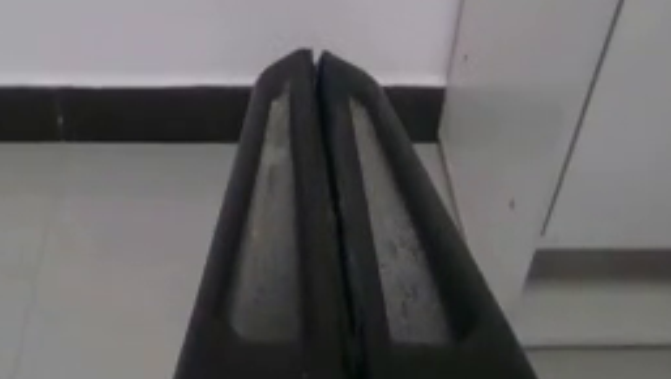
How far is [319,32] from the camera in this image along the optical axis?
868mm

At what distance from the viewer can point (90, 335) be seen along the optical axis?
2.541 feet

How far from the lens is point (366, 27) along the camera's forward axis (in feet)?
2.86

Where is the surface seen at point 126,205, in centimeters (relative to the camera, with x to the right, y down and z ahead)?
(-22.2, 1.6, 87.3)

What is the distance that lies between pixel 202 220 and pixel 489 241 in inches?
10.93

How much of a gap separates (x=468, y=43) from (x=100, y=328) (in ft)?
1.46

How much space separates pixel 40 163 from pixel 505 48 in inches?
19.60

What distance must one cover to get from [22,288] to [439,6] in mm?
497

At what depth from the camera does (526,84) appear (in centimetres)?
70.0

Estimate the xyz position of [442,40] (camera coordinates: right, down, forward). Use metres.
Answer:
(0.107, -0.156, 0.896)

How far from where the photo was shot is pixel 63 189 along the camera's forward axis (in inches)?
34.44

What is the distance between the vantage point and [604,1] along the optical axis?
555mm

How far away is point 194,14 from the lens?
0.83 metres

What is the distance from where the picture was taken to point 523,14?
27.18 inches

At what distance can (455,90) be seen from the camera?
88.9cm

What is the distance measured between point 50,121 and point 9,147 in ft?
0.20

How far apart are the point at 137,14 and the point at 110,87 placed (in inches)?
3.60

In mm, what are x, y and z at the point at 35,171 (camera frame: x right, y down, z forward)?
(-326, -19, 885)
